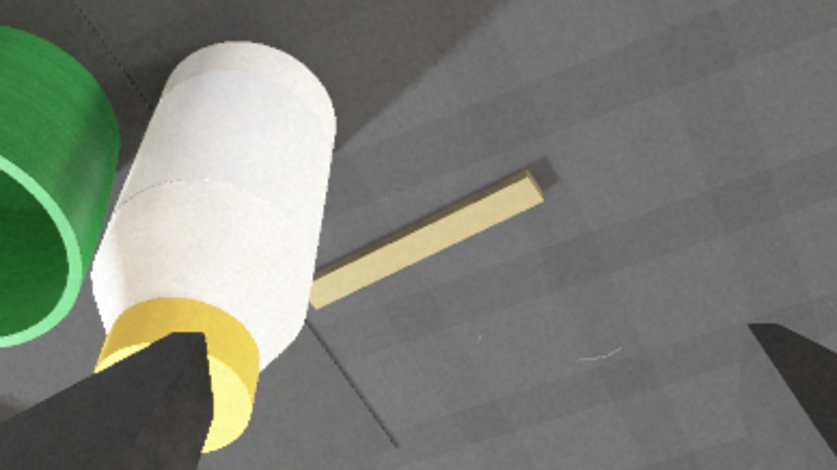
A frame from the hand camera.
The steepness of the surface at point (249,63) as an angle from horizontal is 90°.
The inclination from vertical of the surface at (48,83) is 5°.
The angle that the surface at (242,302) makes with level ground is 66°.
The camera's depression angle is 53°.
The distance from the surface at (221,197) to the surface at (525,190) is 0.100 m.
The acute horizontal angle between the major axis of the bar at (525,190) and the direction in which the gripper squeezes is 30°.
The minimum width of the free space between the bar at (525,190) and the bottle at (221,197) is 0.028 m.
